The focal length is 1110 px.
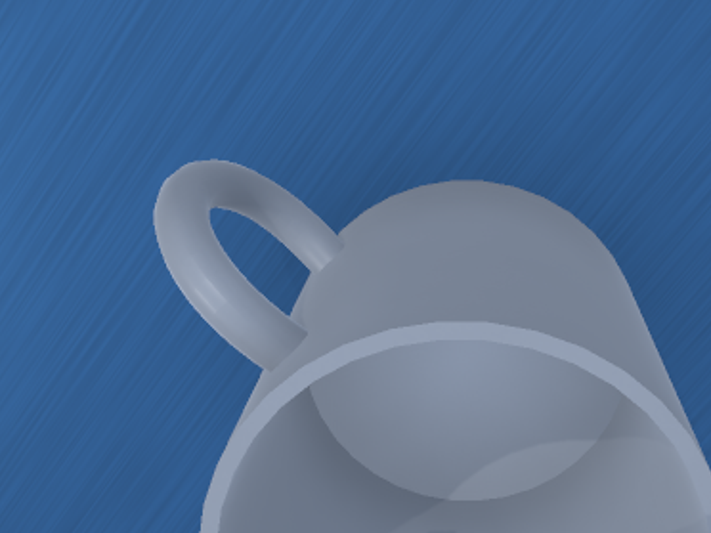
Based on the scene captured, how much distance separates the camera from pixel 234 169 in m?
0.233

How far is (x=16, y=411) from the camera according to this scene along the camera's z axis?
0.987ft

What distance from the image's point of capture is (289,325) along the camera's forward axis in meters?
0.193

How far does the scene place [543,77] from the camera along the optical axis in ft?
0.857

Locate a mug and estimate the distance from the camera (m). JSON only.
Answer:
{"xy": [448, 470], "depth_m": 0.289}

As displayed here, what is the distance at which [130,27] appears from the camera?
0.880 ft

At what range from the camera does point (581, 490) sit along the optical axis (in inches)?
10.61

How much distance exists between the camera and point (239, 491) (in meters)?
0.206

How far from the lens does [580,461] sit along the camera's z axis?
28.3 cm
